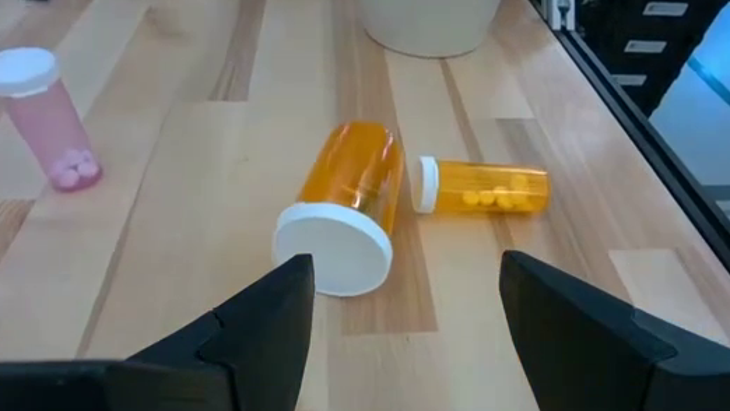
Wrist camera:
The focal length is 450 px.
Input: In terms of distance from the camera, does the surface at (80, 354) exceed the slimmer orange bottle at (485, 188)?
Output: No
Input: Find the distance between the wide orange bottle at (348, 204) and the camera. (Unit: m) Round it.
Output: 0.17 m
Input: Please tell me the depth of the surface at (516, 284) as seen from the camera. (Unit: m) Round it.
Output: 0.10 m
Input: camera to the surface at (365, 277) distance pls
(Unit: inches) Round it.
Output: 7 in
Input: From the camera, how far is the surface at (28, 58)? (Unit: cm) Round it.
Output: 18 cm
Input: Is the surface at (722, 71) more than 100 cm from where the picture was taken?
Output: Yes
